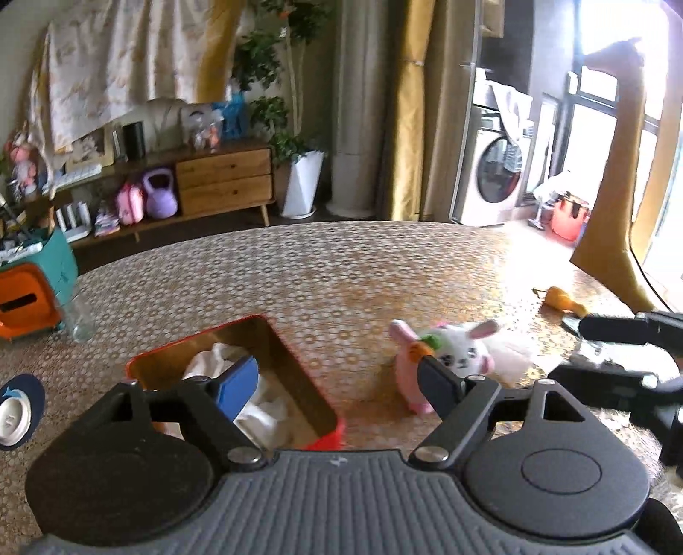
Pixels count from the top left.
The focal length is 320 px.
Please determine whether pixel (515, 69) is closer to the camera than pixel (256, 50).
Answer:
no
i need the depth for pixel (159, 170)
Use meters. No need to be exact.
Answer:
1.4 m
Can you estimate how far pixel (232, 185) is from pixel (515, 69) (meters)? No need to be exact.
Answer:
2.1 m
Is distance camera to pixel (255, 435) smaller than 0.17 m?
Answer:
no
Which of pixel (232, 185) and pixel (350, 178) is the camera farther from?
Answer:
pixel (350, 178)
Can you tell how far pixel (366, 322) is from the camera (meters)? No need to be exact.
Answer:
0.5 m
